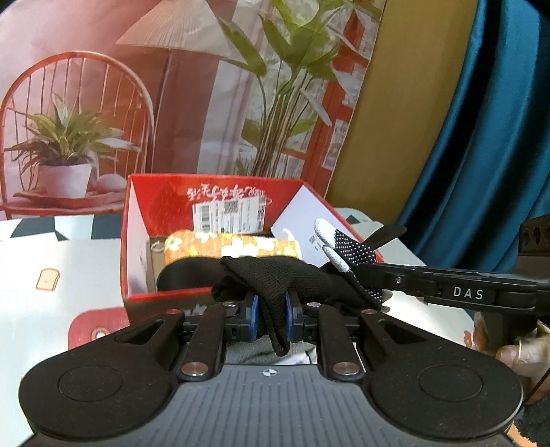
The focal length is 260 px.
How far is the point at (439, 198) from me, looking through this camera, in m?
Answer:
0.650
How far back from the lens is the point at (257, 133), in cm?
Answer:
57.9
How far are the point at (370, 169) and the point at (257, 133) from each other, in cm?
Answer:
36.2
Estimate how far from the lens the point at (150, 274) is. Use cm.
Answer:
31.4
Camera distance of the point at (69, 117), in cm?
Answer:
36.2
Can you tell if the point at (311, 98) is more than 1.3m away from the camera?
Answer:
no
